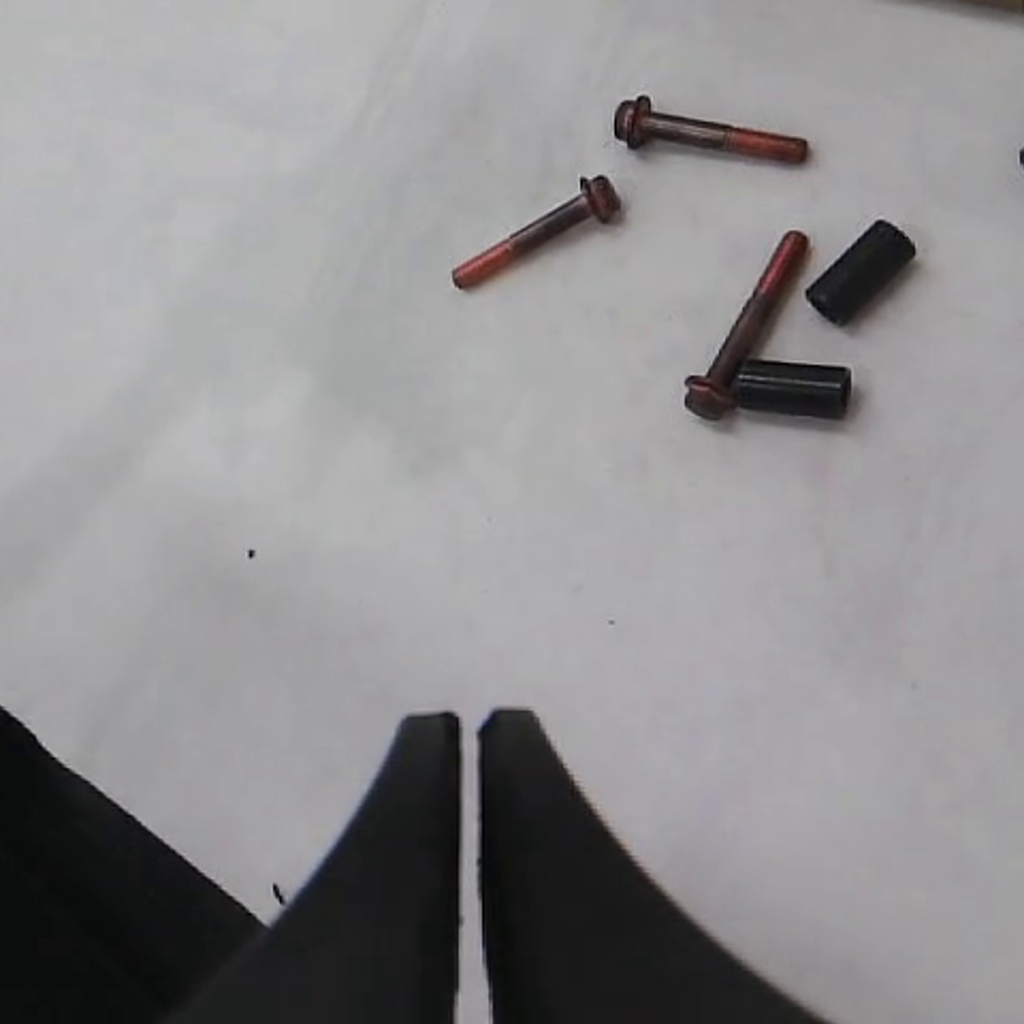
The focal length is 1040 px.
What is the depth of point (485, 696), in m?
0.391
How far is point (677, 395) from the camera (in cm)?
38.8
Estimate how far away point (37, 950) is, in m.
0.449
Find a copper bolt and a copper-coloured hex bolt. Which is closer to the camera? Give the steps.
Copper bolt: pixel (598, 201), depth ≈ 41.0 cm
Copper-coloured hex bolt: pixel (711, 400), depth ≈ 36.6 cm
Comparison: 36.6 < 41.0
Closer: copper-coloured hex bolt
